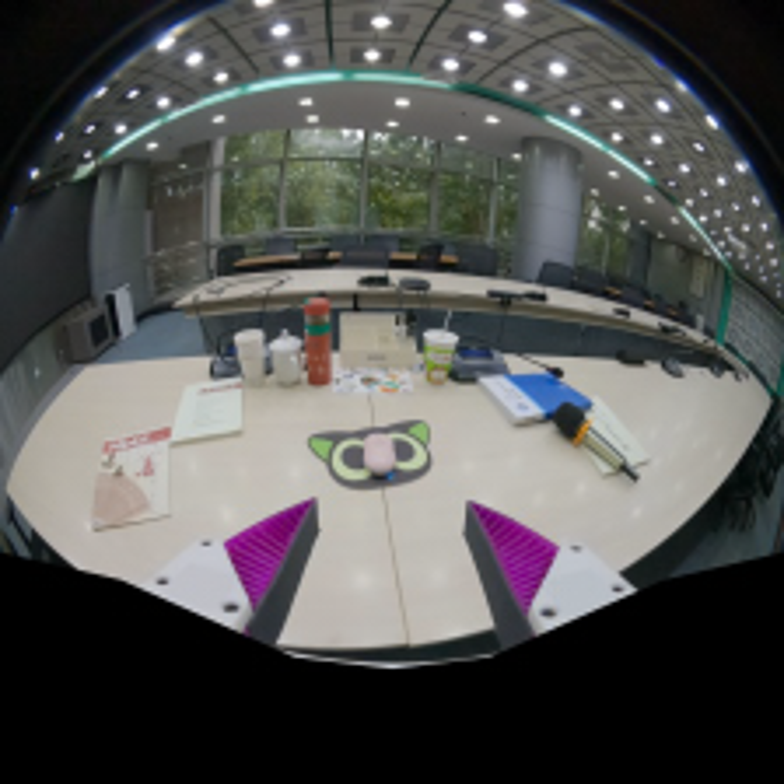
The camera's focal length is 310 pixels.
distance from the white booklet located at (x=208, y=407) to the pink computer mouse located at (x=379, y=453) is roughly four hundred forty-six millimetres
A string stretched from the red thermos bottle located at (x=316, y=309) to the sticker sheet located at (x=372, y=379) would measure two hundred forty-six millimetres.
